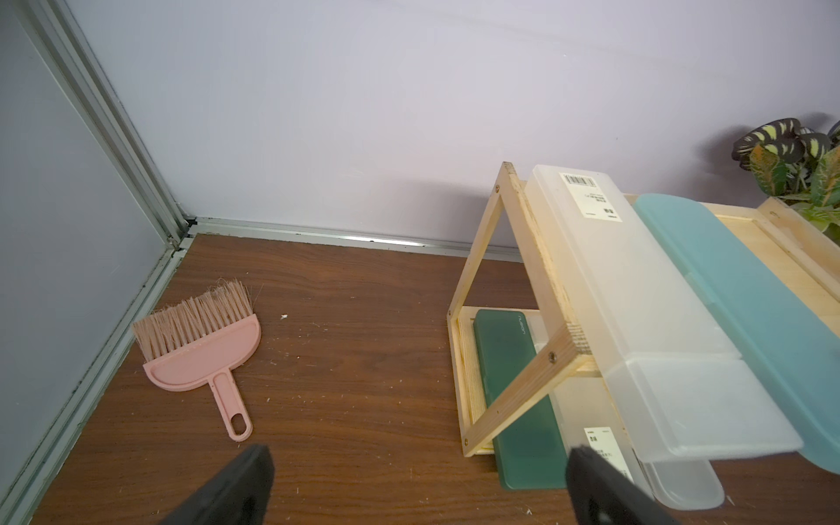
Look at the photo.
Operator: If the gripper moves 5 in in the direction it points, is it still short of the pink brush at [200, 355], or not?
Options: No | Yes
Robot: Yes
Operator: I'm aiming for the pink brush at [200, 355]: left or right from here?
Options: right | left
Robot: left
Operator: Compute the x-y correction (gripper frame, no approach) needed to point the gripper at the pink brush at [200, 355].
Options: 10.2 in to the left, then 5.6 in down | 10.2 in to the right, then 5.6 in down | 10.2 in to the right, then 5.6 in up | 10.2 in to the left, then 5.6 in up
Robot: 10.2 in to the left, then 5.6 in down
